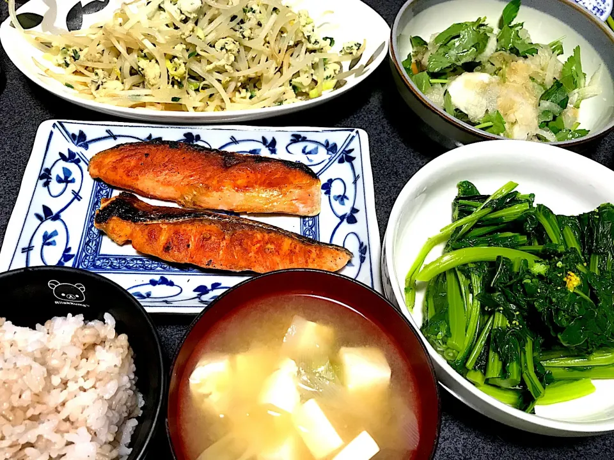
The tofu cube near (213, 381) to the grilled salmon fillet near (213, 238), how far? Say it as you would aloud. four inches
Hey, how wide's the green herb leaf near (459, 45)? Say it as you would aloud. one inch
What size is the green herb leaf near (459, 45) along its longest edge? Say it as you would aloud. two inches
nearer the camera? the tofu cube near (213, 381) or the grilled salmon fillet near (213, 238) the tofu cube
